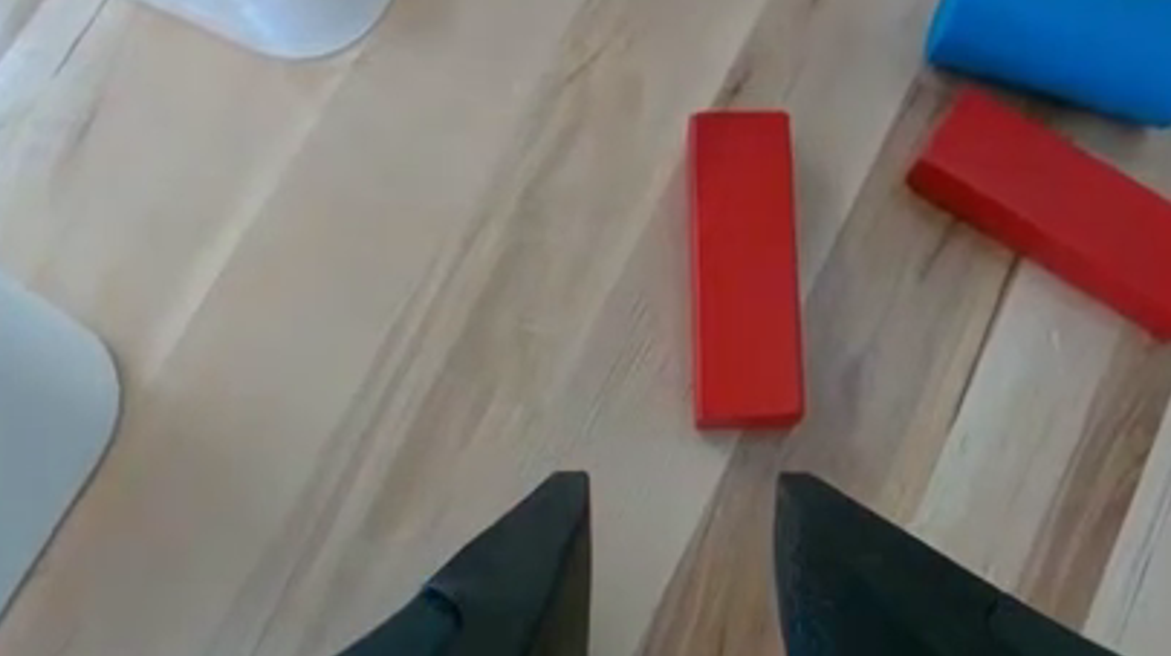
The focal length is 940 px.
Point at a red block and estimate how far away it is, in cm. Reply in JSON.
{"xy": [1129, 247], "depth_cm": 22.0}
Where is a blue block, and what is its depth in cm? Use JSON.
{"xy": [1051, 27], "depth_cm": 22.2}
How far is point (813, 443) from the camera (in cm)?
22.4
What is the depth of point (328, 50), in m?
0.252
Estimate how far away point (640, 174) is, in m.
0.242
